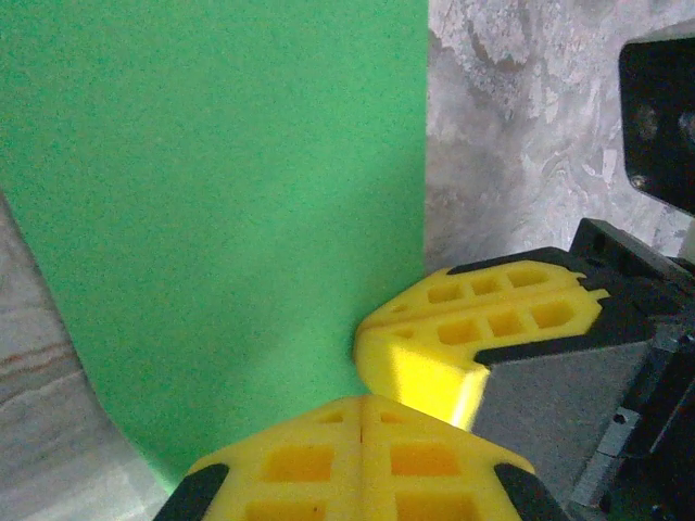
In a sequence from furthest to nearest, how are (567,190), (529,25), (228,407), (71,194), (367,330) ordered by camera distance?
1. (567,190)
2. (529,25)
3. (367,330)
4. (228,407)
5. (71,194)

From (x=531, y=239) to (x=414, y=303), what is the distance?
10.4 centimetres

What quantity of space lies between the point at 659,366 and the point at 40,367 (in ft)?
0.42

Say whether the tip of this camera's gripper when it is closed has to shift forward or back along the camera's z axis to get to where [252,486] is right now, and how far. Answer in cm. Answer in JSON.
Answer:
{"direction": "back", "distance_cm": 3.4}

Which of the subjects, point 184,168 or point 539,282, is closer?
point 184,168

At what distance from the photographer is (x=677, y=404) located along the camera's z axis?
0.330 feet

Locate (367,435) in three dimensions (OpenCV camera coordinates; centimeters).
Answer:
(0.2, 3.0, 7.2)

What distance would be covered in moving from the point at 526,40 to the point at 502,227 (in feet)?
0.23

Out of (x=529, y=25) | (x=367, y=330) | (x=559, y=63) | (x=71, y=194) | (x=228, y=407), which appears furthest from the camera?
(x=559, y=63)

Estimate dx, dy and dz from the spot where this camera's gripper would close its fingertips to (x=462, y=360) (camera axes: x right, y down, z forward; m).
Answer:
(0.024, -0.012, 0.005)

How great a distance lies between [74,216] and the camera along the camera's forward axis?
0.211ft

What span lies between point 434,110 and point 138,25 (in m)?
0.08

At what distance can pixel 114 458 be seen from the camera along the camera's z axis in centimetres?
8.2

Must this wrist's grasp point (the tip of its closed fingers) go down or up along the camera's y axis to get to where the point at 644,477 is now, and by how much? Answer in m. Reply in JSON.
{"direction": "down", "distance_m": 0.022}

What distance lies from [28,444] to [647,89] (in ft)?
0.51

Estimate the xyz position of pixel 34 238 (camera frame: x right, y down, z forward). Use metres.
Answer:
(-0.047, -0.003, 0.062)

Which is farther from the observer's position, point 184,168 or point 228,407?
point 228,407

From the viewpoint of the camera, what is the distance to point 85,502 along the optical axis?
0.08 m

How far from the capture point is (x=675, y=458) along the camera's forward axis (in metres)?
0.10

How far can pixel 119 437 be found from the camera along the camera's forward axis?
0.08 meters

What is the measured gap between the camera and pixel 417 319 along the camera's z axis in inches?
4.62

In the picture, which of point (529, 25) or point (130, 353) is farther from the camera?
point (529, 25)

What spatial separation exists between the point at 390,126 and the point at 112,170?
0.218 feet

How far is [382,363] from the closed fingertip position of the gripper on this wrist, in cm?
2.4

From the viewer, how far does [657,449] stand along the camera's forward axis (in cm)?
10.8

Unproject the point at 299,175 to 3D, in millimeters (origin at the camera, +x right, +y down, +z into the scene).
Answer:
(-12, -19, 92)

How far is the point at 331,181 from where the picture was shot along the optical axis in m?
0.10
